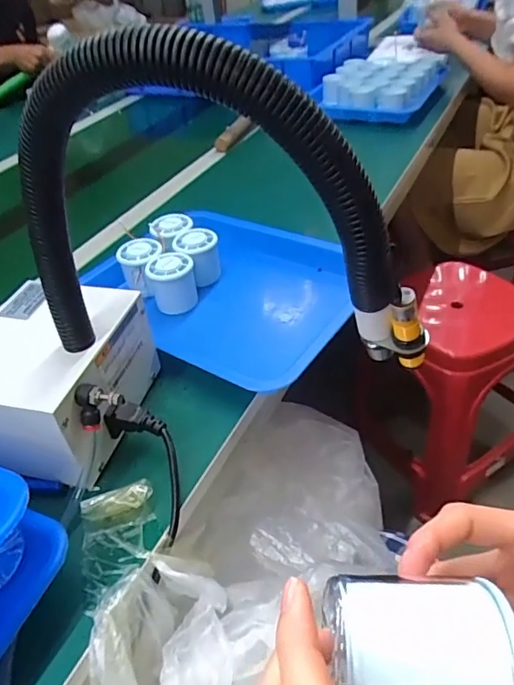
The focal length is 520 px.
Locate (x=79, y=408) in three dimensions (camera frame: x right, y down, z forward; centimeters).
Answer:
(-14.1, 5.2, 41.5)

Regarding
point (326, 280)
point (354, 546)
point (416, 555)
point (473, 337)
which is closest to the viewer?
point (416, 555)

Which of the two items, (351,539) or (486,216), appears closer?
(351,539)

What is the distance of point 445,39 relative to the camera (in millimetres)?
1200

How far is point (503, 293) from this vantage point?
1.049m

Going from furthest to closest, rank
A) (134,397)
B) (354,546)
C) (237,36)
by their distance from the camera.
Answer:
(237,36) → (354,546) → (134,397)

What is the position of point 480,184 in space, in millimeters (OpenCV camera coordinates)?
(515, -364, 1203)

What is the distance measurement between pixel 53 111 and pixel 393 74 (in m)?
0.985

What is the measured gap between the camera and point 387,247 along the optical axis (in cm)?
31.5

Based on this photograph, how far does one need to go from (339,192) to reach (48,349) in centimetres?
28.9

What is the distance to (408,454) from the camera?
3.731 feet

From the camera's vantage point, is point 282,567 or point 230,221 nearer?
point 282,567

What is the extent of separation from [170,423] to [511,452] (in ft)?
3.043

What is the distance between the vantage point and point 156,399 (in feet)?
1.728

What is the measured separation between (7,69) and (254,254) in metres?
1.179

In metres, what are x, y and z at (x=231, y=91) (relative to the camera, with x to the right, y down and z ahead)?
(-0.012, -0.124, 0.257)

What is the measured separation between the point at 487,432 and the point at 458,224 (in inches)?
20.13

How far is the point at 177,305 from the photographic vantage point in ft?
2.062

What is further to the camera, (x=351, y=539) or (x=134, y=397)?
(x=351, y=539)

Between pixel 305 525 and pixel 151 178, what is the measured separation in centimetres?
91.0

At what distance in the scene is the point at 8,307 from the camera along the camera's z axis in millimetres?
491

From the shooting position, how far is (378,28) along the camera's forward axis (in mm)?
1651

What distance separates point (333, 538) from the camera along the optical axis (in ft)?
1.797
